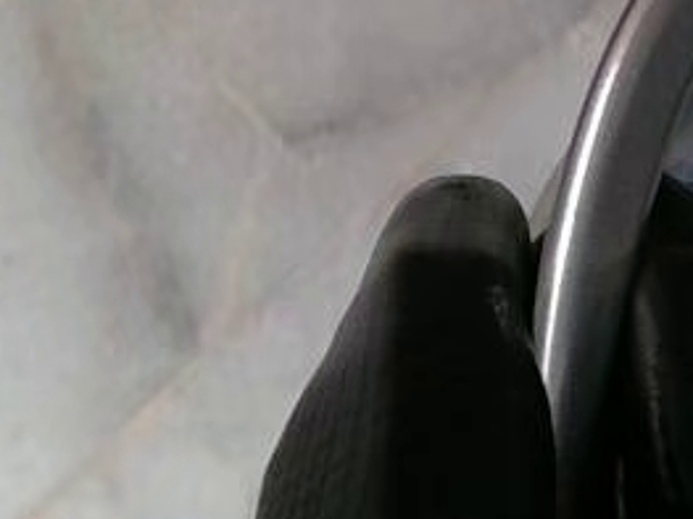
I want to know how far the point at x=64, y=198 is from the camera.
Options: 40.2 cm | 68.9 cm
68.9 cm
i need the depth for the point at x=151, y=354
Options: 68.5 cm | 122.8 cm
68.5 cm
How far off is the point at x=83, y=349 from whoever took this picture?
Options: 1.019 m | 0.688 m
0.688 m
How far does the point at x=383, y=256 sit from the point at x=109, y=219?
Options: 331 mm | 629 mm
629 mm
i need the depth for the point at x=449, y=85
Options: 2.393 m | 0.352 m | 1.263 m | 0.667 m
0.667 m
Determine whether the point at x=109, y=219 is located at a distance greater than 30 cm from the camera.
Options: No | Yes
Yes
